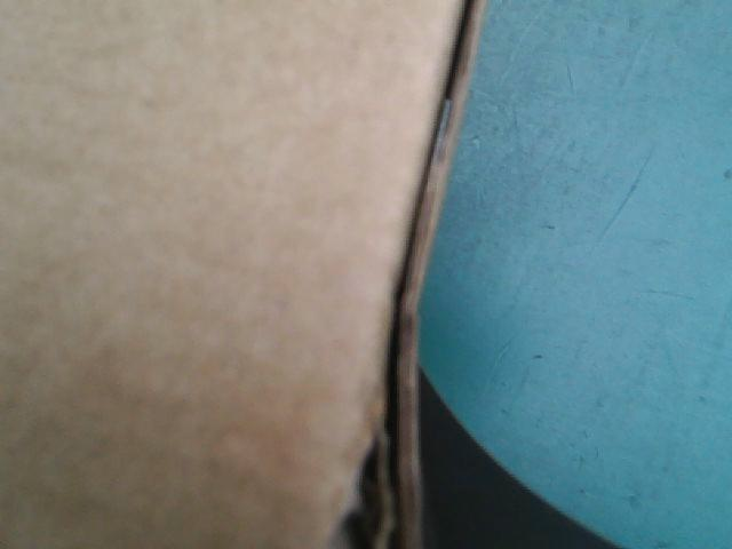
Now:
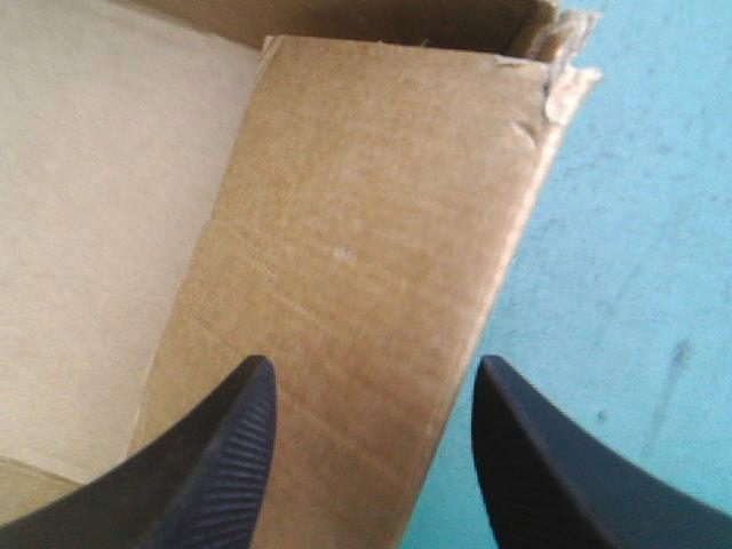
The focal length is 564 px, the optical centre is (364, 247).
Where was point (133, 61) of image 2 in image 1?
out of view
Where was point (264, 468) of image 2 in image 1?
on the gripper
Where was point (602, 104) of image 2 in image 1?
out of view
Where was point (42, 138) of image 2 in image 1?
out of view
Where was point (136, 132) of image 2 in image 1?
out of view
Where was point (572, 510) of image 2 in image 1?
on the gripper
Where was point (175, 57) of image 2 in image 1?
out of view
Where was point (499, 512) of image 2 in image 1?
on the gripper
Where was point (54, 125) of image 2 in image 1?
out of view
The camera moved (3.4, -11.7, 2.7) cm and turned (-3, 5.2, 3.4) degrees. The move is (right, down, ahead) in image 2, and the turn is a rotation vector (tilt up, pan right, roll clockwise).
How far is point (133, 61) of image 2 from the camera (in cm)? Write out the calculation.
Same point in image 1: out of view, so can't triangulate
Depth ≈ 21.3 cm
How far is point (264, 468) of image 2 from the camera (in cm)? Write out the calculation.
Same point in image 1: it moves with the camera, so can't triangulate
Depth ≈ 11.2 cm
